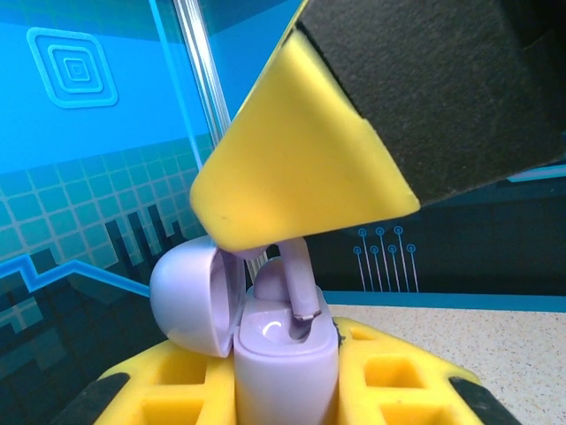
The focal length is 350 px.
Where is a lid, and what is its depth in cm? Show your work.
Position in the image: (197, 283)
Endpoints: (181, 345), (213, 242)
Span in the image = sqrt((213 - 181)^2 + (345 - 242)^2) = 108 px
Actual span ≈ 2.0 cm
Depth = focal length * actual span / span in the image = 350 * 2.0 / 108 = 6.5 cm
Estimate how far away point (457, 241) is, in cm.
62.8
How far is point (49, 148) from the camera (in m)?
0.487
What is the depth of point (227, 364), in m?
0.063
